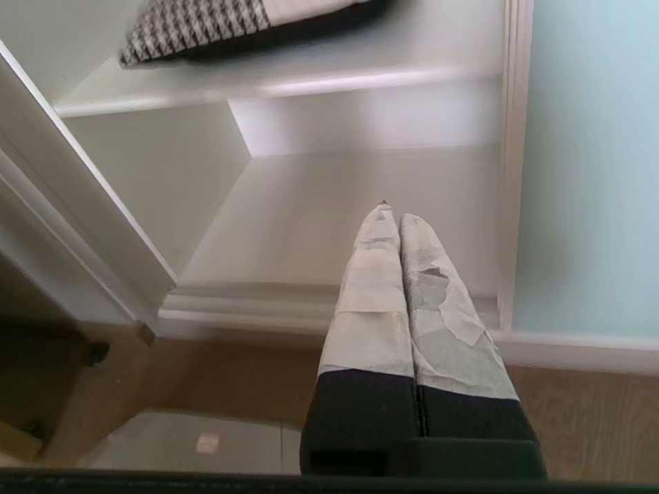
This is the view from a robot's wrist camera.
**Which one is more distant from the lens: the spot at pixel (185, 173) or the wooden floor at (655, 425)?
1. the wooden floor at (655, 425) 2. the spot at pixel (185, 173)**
2.

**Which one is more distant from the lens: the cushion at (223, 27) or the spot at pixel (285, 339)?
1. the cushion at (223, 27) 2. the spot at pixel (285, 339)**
2.

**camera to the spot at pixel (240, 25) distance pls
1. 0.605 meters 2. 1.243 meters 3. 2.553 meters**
1.

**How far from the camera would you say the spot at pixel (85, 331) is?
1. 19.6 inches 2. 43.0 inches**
2.

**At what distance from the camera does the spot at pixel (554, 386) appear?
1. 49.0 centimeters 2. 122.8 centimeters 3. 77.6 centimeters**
3.

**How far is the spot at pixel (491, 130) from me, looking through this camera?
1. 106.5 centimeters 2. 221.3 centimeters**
1.

